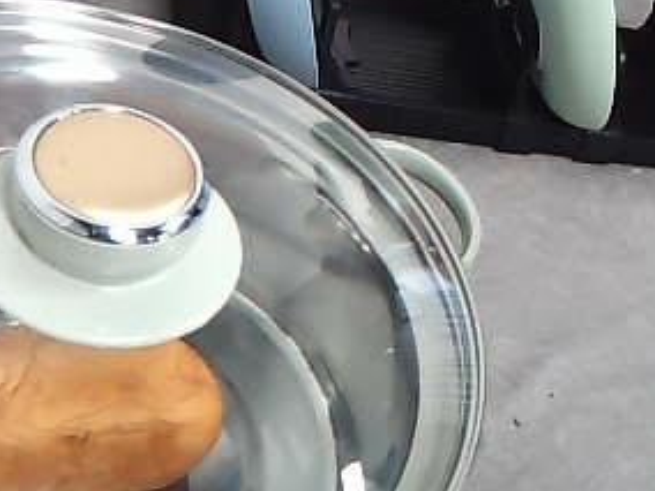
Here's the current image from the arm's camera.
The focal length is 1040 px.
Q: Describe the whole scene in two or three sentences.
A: A pot with a clear glass lid sits on a grey surface, and an orange-brown, rounded item is visible through the glass. The lid has a pale green knob with a beige top and a shiny metal ring. Behind the pot is a black rack with pale blue and pale green items in it.
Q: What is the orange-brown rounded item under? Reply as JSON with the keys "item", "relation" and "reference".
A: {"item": "orange-brown rounded item", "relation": "under", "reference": "clear glass lid"}
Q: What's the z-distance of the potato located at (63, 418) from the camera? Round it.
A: 13 in
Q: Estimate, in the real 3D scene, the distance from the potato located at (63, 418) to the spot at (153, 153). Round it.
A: 4 in
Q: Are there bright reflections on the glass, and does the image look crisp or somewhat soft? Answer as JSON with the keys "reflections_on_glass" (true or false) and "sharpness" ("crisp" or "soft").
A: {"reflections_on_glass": true, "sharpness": "soft"}
